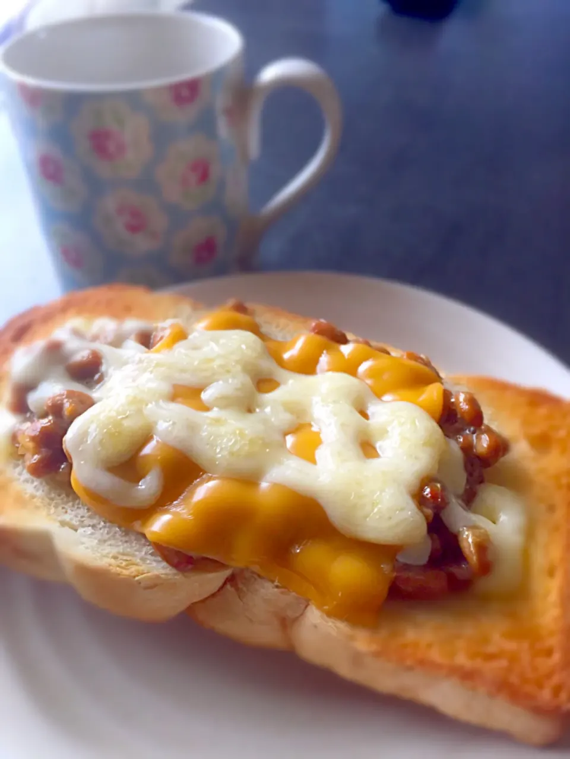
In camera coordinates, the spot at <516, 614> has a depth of 27.1 centimetres.
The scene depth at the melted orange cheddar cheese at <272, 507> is 26.4 centimetres.
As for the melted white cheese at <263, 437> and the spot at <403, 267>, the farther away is the spot at <403, 267>.
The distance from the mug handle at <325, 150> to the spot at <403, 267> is 5.2 centimetres.
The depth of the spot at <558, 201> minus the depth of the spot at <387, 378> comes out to 13.8 centimetres.
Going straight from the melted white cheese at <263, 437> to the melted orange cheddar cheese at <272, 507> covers 1.8 centimetres.
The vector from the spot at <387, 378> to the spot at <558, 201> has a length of 17.1 centimetres.
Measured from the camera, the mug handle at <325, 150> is 36.8 centimetres away.
